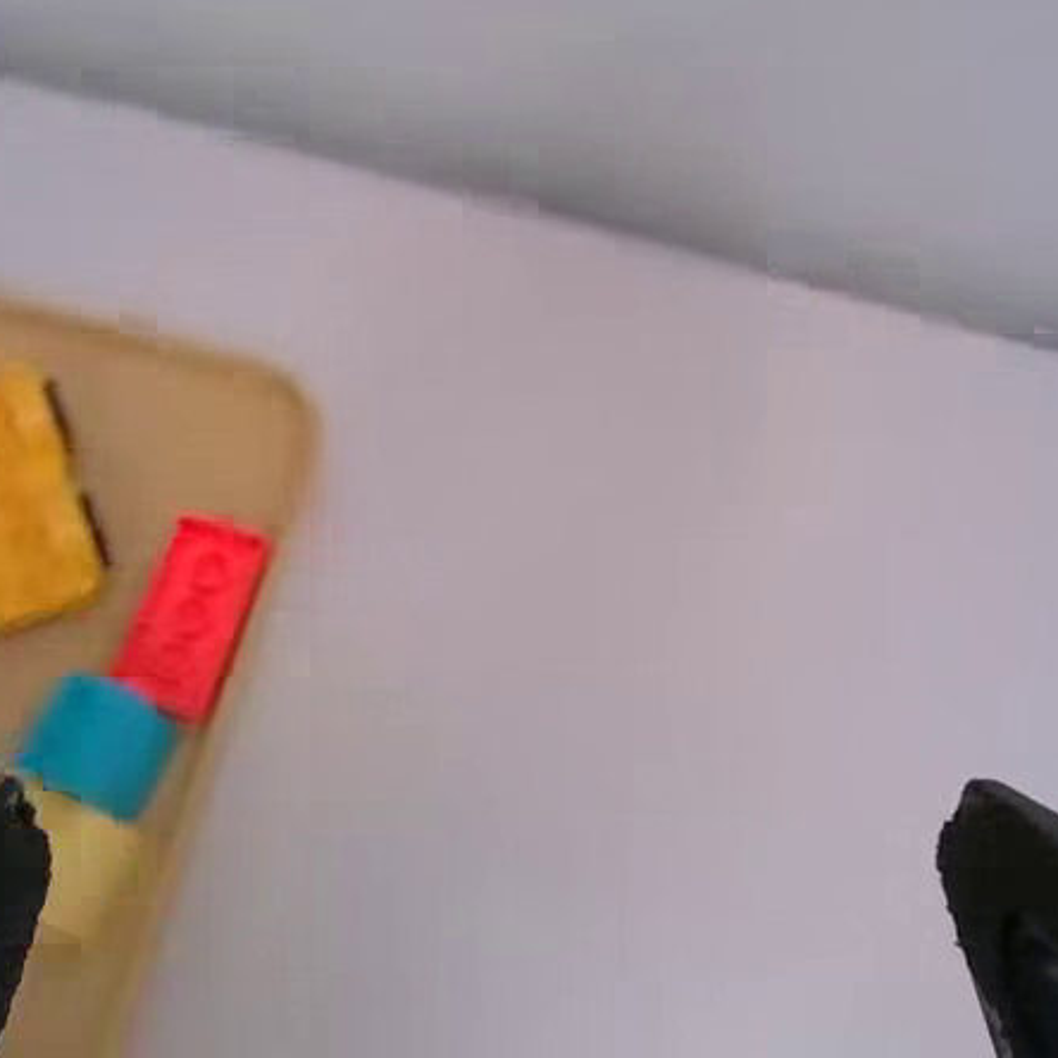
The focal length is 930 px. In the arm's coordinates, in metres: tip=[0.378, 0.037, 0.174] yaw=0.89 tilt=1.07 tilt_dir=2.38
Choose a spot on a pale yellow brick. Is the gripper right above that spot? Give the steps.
Pale yellow brick: pixel (86, 870)
Spot straight below the gripper: (389, 1025)
Offset right in the picture ~ -0.089 m
Offset up in the picture ~ 0.037 m
Picture right, in the arm's axes = (cos(yaw), sin(yaw)) = (cos(0.89), sin(0.89)) = (0.629, 0.777)
Picture up, in the arm's axes = (-sin(yaw), cos(yaw)) = (-0.777, 0.629)
Move = offset right * picture right + offset up * picture up = -0.089 * (0.629, 0.777) + 0.037 * (-0.777, 0.629) = (-0.085, -0.046) m
Target = tip + move = (0.378, 0.037) + (-0.085, -0.046) = (0.293, -0.009) m
Distance to move = sqrt((-0.085)**2 + (-0.046)**2) = 0.097 m
Lined up (within 0.02 m)? 0.097 >= 0.02, so no
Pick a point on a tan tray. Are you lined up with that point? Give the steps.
Tan tray: pixel (299, 425)
Spot straight below the gripper: (389, 1025)
Offset right in the picture ~ -0.046 m
Offset up in the picture ~ 0.203 m
Picture right, in the arm's axes = (cos(yaw), sin(yaw)) = (cos(0.89), sin(0.89)) = (0.629, 0.777)
Picture up, in the arm's axes = (-sin(yaw), cos(yaw)) = (-0.777, 0.629)
Move = offset right * picture right + offset up * picture up = -0.046 * (0.629, 0.777) + 0.203 * (-0.777, 0.629) = (-0.187, 0.092) m
Target = tip + move = (0.378, 0.037) + (-0.187, 0.092) = (0.191, 0.129) m
Distance to move = sqrt((-0.187)**2 + 0.092**2) = 0.208 m
Lined up (within 0.02 m)? 0.208 >= 0.02, so no
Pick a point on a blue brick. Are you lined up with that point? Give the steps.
Blue brick: pixel (101, 739)
Spot straight below the gripper: (389, 1025)
Offset right in the picture ~ -0.089 m
Offset up in the picture ~ 0.070 m
Picture right, in the arm's axes = (cos(yaw), sin(yaw)) = (cos(0.89), sin(0.89)) = (0.629, 0.777)
Picture up, in the arm's axes = (-sin(yaw), cos(yaw)) = (-0.777, 0.629)
Move = offset right * picture right + offset up * picture up = -0.089 * (0.629, 0.777) + 0.070 * (-0.777, 0.629) = (-0.110, -0.025) m
Target = tip + move = (0.378, 0.037) + (-0.110, -0.025) = (0.268, 0.012) m
Distance to move = sqrt((-0.110)**2 + (-0.025)**2) = 0.113 m
Lined up (within 0.02 m)? 0.113 >= 0.02, so no
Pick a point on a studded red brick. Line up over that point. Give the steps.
Studded red brick: pixel (196, 611)
Spot straight below the gripper: (389, 1025)
Offset right in the picture ~ -0.071 m
Offset up in the picture ~ 0.119 m
Picture right, in the arm's axes = (cos(yaw), sin(yaw)) = (cos(0.89), sin(0.89)) = (0.629, 0.777)
Picture up, in the arm's axes = (-sin(yaw), cos(yaw)) = (-0.777, 0.629)
Move = offset right * picture right + offset up * picture up = -0.071 * (0.629, 0.777) + 0.119 * (-0.777, 0.629) = (-0.137, 0.020) m
Target = tip + move = (0.378, 0.037) + (-0.137, 0.020) = (0.241, 0.057) m
Distance to move = sqrt((-0.137)**2 + 0.020**2) = 0.138 m
Lined up before the move (within 0.02 m)? 0.138 >= 0.02, so no
